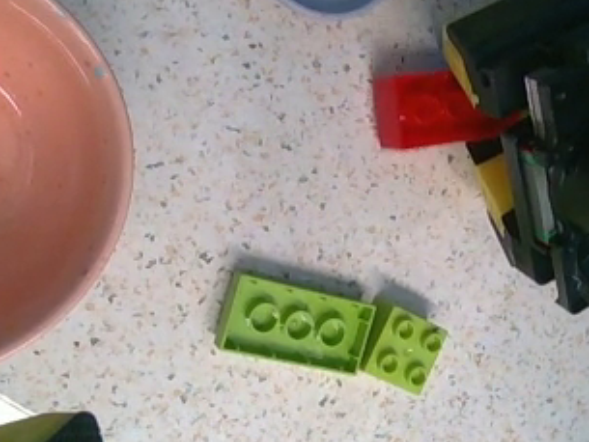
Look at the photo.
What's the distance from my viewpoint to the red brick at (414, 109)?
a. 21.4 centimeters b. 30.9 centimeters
b
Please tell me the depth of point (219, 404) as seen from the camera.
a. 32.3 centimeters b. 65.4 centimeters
a
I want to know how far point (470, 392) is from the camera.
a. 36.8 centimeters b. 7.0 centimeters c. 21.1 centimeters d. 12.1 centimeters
a
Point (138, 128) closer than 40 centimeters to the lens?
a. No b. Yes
b
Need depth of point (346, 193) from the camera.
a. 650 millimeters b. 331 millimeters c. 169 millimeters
b
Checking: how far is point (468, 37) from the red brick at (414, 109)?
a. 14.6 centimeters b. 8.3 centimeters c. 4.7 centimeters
c
